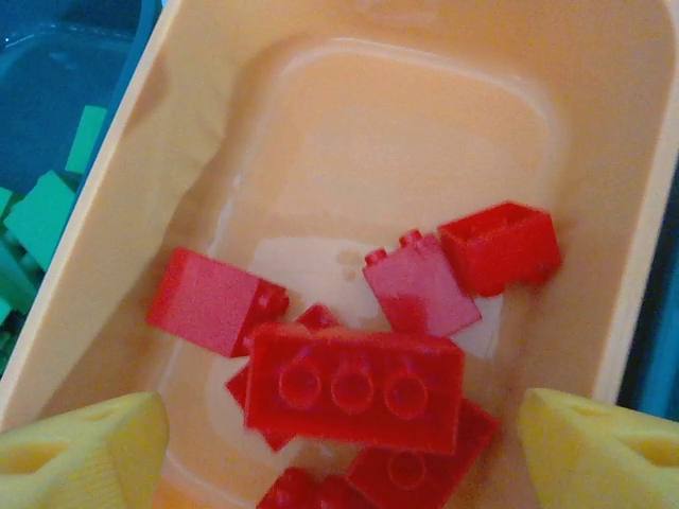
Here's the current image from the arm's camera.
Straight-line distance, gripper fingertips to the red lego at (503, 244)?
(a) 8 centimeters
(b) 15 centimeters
(a) 8 centimeters
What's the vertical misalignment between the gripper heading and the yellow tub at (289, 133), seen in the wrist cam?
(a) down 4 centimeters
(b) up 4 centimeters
(b) up 4 centimeters
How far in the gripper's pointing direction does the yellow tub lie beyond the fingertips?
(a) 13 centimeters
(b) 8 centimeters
(a) 13 centimeters
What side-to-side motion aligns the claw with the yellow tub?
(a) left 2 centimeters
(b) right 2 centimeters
(a) left 2 centimeters
